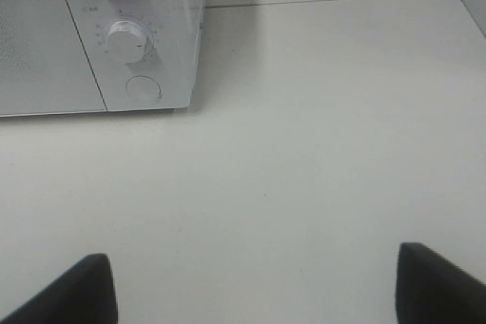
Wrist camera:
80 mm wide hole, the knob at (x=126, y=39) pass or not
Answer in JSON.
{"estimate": true}
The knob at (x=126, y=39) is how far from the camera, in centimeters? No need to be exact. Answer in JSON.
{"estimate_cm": 44}
